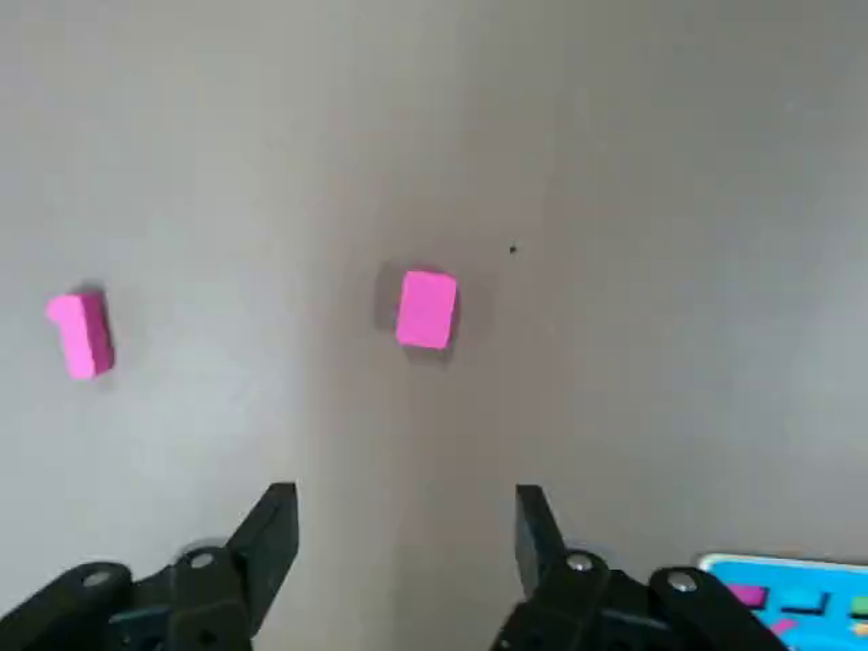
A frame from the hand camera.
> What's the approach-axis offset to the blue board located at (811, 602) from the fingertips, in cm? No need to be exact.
11 cm.
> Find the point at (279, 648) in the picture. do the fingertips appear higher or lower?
Higher.
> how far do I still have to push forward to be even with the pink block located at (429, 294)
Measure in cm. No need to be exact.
9 cm.
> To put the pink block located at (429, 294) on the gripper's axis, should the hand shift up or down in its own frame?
Up.
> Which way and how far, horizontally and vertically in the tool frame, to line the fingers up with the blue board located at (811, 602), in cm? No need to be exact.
20 cm right, 11 cm down.
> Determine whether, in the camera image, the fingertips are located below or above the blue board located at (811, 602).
Above.
